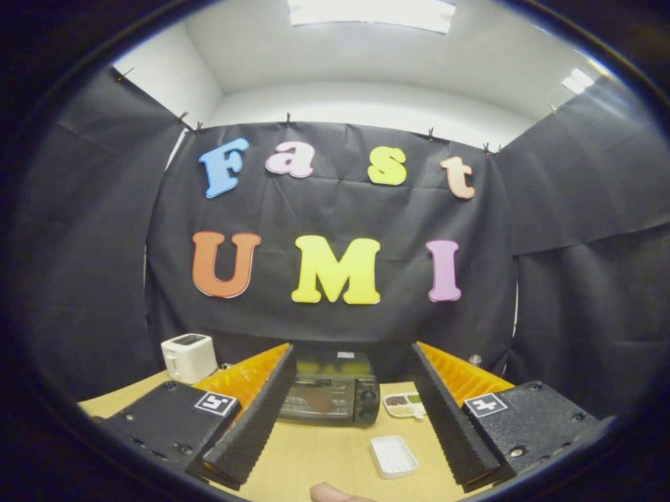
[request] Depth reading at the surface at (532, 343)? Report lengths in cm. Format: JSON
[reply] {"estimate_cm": 62.7}
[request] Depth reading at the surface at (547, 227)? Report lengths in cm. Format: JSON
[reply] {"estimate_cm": 65.6}
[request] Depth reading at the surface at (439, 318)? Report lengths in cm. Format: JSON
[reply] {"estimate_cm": 84.7}
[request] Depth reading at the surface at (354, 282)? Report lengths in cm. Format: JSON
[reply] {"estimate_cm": 89.4}
